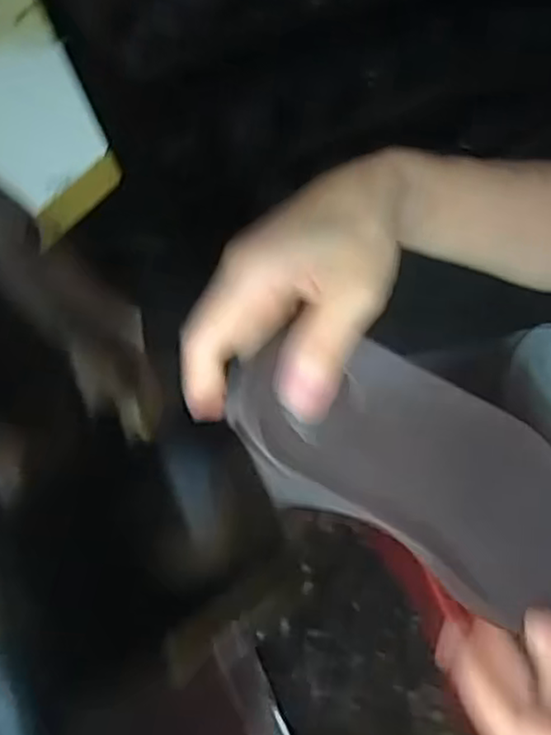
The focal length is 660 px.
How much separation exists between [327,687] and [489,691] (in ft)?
1.965

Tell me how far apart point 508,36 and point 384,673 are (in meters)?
0.905

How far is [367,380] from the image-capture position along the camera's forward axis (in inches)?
12.00

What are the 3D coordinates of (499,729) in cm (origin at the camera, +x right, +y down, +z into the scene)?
(11.0, 16.7, 33.2)

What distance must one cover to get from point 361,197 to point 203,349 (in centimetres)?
9.6

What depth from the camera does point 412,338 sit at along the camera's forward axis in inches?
24.52

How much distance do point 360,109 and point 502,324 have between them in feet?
1.581

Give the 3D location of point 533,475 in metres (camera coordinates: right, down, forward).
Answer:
(0.142, 0.057, 0.355)

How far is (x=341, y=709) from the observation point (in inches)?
34.89

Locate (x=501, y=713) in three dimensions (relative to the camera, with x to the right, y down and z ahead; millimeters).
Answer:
(112, 162, 335)

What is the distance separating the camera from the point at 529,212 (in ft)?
1.176

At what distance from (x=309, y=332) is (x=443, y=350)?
36.8 centimetres

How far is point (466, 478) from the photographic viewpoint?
32.6 centimetres

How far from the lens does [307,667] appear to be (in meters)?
0.904

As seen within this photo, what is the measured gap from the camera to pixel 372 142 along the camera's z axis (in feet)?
3.347

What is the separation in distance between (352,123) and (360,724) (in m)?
0.805

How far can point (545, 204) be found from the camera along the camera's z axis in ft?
1.178

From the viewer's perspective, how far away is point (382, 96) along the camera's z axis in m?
0.927
